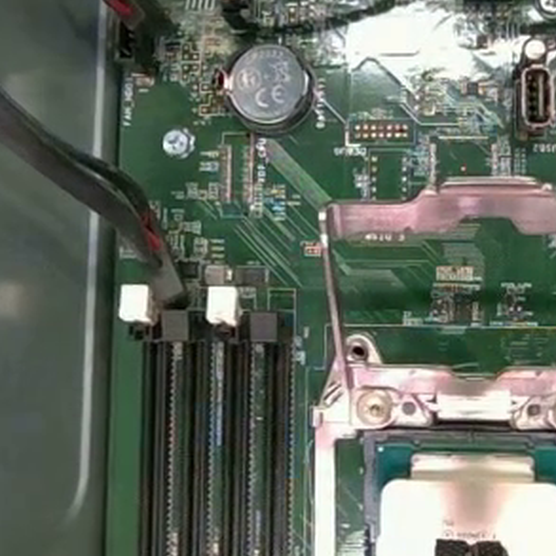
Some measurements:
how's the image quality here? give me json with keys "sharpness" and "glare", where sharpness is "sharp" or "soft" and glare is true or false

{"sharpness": "soft", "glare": true}

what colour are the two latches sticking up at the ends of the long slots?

white

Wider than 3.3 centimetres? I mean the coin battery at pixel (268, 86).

No

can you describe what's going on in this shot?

it's a close view of a computer motherboard sitting in a metal case. there's a row of long memory slots at the lower left, a processor held in a metal frame at the lower right, and a round coin battery near the top. a dark cable comes in from the left side.

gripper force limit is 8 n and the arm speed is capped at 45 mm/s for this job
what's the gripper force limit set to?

the gripper force limit is 8 n.

